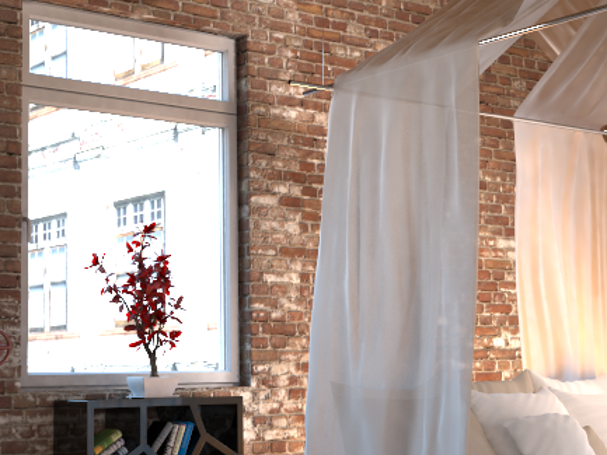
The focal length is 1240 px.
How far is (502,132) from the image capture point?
7.62m

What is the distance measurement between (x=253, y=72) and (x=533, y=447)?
8.23 ft

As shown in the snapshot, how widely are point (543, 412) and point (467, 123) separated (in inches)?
58.1

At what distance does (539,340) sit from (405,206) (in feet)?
4.73

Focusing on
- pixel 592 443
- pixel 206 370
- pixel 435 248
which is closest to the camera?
pixel 435 248

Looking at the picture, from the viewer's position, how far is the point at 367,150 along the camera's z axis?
4.71 metres

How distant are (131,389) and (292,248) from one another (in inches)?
51.4

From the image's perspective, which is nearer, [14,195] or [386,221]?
[386,221]

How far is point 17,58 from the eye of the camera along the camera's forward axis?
217 inches

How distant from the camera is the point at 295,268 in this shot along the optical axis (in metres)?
6.45

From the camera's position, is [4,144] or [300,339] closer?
[4,144]

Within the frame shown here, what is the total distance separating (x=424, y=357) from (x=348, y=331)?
32cm

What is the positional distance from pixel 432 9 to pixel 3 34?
282 cm

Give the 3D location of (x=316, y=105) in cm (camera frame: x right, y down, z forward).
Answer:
(6, -65, 666)

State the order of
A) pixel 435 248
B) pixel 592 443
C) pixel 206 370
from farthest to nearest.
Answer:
pixel 206 370
pixel 592 443
pixel 435 248

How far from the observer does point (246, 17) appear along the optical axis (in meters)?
6.40

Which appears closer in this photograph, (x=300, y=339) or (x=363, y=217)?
(x=363, y=217)

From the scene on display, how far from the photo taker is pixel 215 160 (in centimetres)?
630

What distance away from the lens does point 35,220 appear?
5594 mm

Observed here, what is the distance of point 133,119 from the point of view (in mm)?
5998

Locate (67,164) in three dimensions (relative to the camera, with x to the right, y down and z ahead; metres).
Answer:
(-1.10, -0.30, 5.73)

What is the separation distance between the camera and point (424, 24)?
5221 millimetres

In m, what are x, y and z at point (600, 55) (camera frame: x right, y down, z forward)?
(1.28, -0.74, 5.48)
